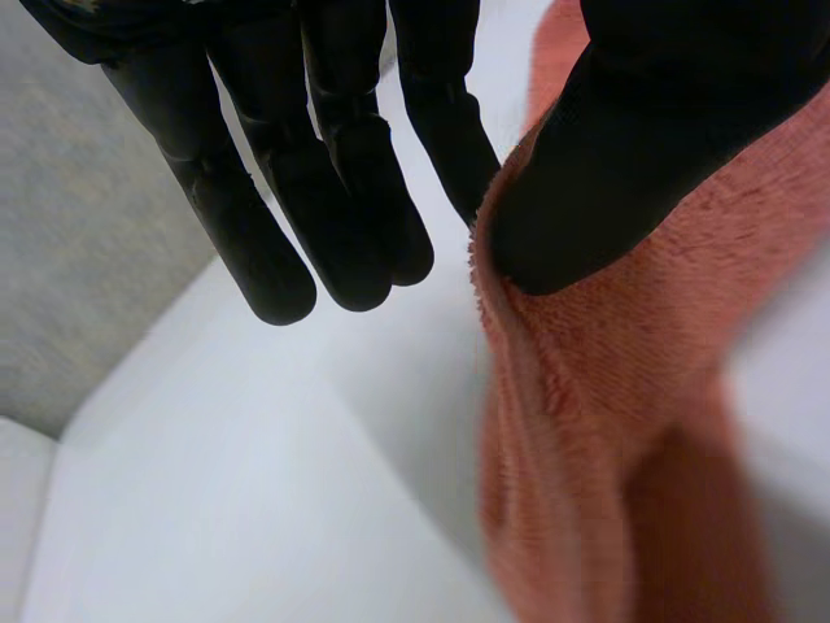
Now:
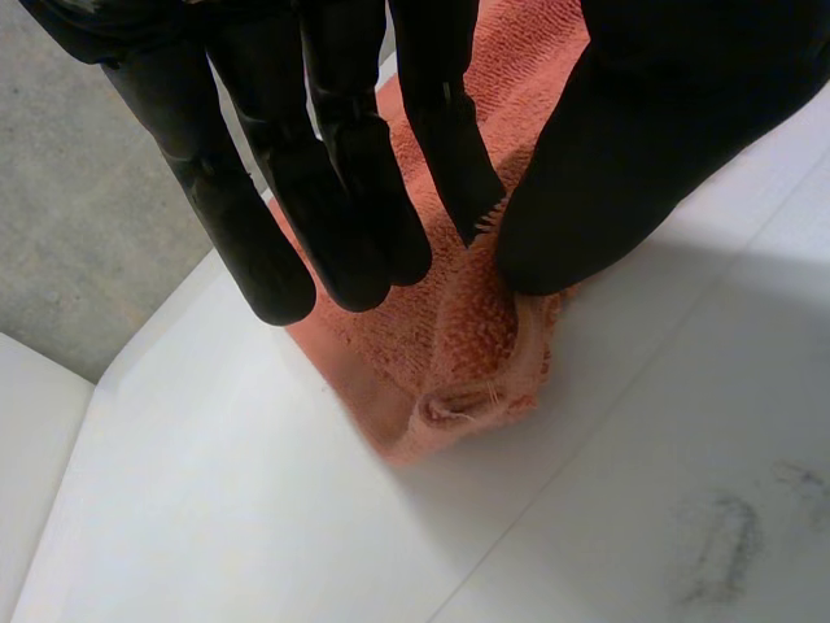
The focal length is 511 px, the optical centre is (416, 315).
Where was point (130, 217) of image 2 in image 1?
[88, 285]
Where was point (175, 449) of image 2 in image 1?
[147, 547]
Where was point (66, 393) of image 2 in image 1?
[29, 455]
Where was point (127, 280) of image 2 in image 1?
[86, 342]
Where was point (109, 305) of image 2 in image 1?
[68, 365]
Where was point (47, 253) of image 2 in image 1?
[6, 321]
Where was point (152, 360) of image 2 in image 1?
[116, 433]
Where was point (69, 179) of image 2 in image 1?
[27, 253]
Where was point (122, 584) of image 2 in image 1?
out of view
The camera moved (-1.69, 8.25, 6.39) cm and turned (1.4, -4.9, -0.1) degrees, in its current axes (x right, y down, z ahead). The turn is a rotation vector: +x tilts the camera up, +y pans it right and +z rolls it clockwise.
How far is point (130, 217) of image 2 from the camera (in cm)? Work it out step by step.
Same point in image 1: (88, 285)
Lens distortion: small
Without the rotation = (88, 285) rotated by (-1.4, 4.9, 0.1) degrees = (147, 298)
Parallax in y = 298 - 217 = 81 px
Pixels from centre = 298 - 315 = -17 px
Depth = (focal length * move down - pixels from centre * move ahead) / parallax = (511 * 8.25 - (-17) * 6.39) / 81 = (4215.75 - (-108.63)) / 81 = 4324.38 / 81 = 53.4 cm
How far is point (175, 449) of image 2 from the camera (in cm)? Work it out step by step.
Same point in image 1: (147, 547)
Lens distortion: small
Without the rotation = (147, 547) rotated by (-1.4, 4.9, 0.1) degrees = (198, 552)
Parallax in y = 552 - 449 = 103 px
Pixels from centre = 552 - 315 = 237 px
Depth = (focal length * move down - pixels from centre * move ahead) / parallax = (511 * 8.25 - 237 * 6.39) / 103 = (4215.75 - 1514.43) / 103 = 2701.32 / 103 = 26.2 cm
